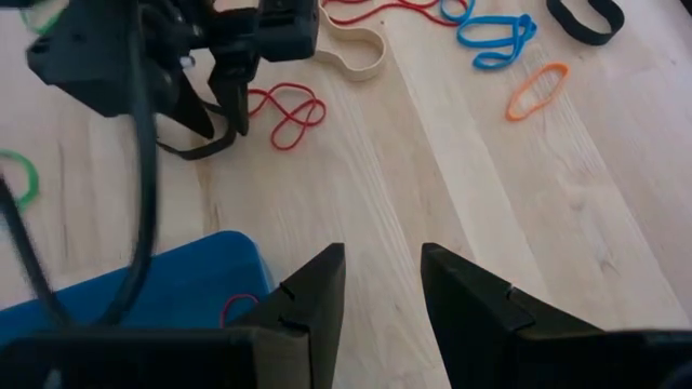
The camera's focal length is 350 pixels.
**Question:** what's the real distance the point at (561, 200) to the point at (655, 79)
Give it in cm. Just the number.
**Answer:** 16.2

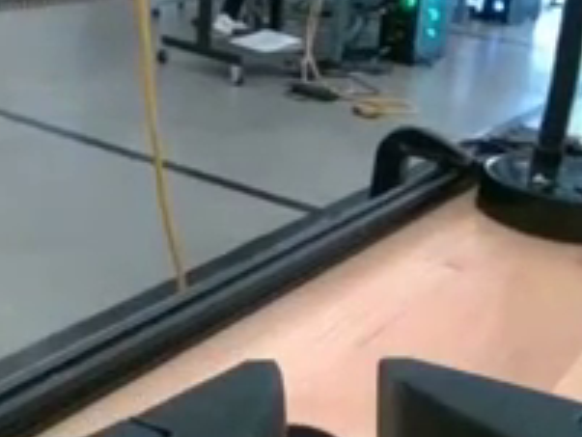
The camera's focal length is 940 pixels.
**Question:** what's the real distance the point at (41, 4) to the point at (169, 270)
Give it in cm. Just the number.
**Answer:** 337.5

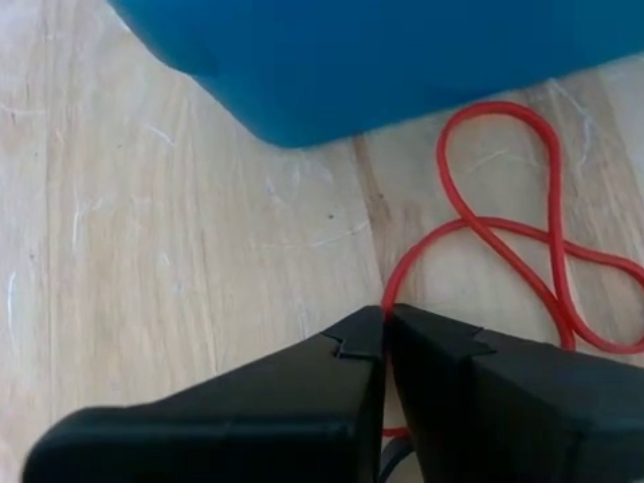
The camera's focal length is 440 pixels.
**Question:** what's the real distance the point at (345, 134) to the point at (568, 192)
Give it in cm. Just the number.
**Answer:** 5.1

